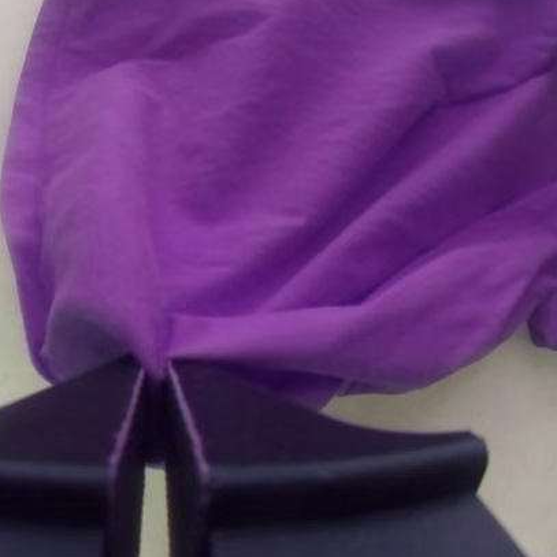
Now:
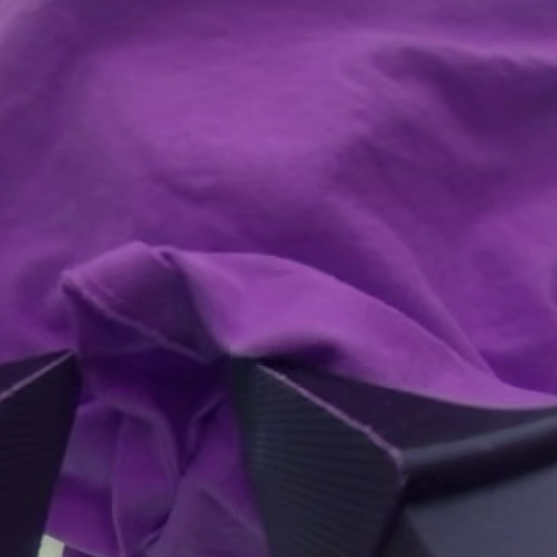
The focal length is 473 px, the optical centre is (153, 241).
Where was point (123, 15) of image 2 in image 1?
out of view
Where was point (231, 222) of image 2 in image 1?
[263, 19]
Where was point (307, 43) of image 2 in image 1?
out of view
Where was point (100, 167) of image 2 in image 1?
out of view
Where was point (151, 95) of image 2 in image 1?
out of view
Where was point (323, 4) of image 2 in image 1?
out of view
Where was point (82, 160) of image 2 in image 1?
out of view
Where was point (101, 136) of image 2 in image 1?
out of view
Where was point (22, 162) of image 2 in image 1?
out of view
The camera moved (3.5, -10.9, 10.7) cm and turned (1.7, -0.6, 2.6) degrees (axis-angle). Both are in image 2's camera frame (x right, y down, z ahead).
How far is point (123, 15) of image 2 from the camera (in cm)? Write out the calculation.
In image 1: out of view, so can't triangulate
Depth by eye ≈ 13.8 cm
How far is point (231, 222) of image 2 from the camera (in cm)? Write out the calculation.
In image 1: (263, 19)
Lens distortion: too large to triangulate
Depth by eye ≈ 12.3 cm
